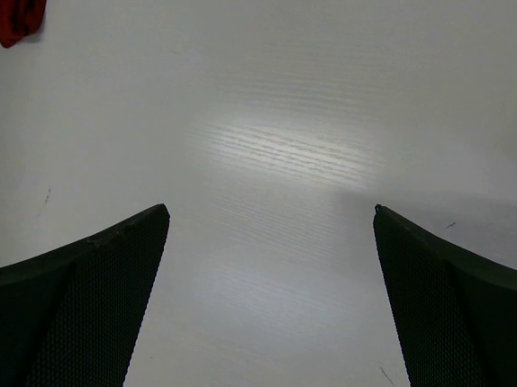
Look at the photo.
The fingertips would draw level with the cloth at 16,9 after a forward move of 32 centimeters.
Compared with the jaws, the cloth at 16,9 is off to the left.
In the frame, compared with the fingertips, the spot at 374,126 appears higher.
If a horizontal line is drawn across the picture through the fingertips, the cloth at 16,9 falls above it.
